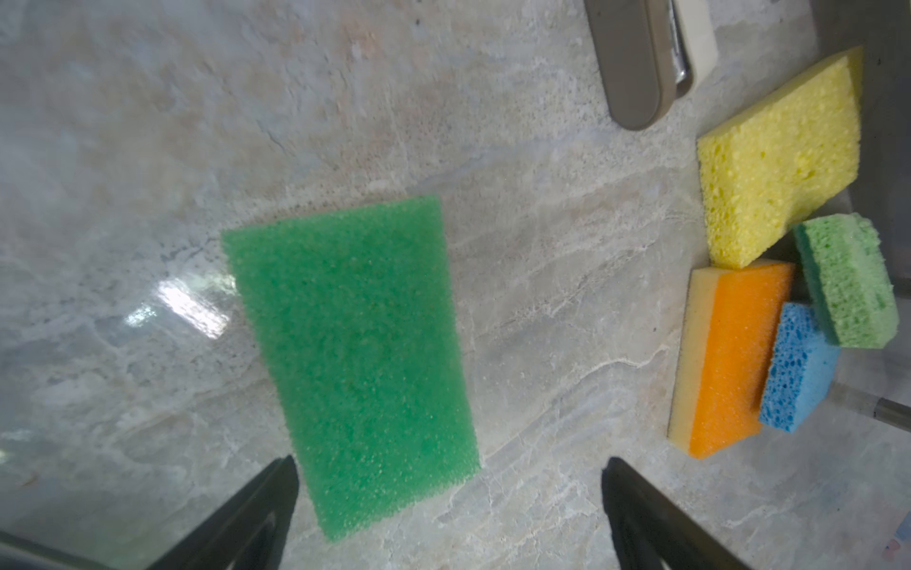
The in-plane displacement between the gripper axis and the yellow sponge near (779,159) amounts to 19 cm right and 7 cm up.
The along-axis distance from the fingertips to the blue sponge near (802,371) works out to 9 cm.
Along the tool axis, the dark green sponge near (343,278) sits beyond the tool tip by 4 cm.
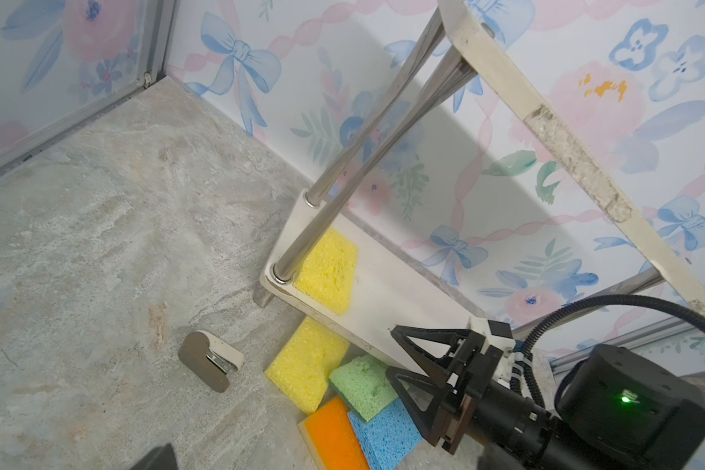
The along-axis distance from the fingertips to the orange sponge near (328,433) works out to 20 cm.
Along the tool axis, the pale yellow sponge near (325,277) sits beyond the tool tip by 30 cm.
